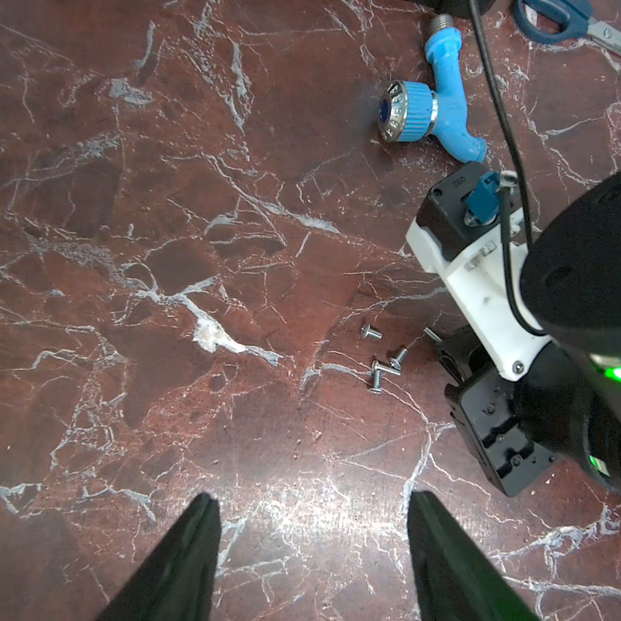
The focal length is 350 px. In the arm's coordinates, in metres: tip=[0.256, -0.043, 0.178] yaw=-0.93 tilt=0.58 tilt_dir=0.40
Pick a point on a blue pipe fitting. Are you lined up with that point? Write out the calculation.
Blue pipe fitting: at (446, 102)
Where the gripper would land: (280, 405)
Gap right in the picture ≈ 0.123 m
Gap up in the picture ≈ 0.212 m
Picture right, in the arm's axes = (cos(yaw), sin(yaw)) = (cos(-0.93), sin(-0.93)) = (0.598, -0.802)
Picture up, in the arm's axes = (-sin(yaw), cos(yaw)) = (0.802, 0.598)
Move = gap right × picture right + gap up × picture up = 0.123 × (0.598, -0.802) + 0.212 × (0.802, 0.598) = (0.244, 0.028) m
Goal = tip + move = (0.256, -0.043) + (0.244, 0.028) = (0.500, -0.015) m
Distance to move = √(0.244² + 0.028²) = 0.246 m
Lined up (within 0.02 m)? 0.246 ≥ 0.02, so no
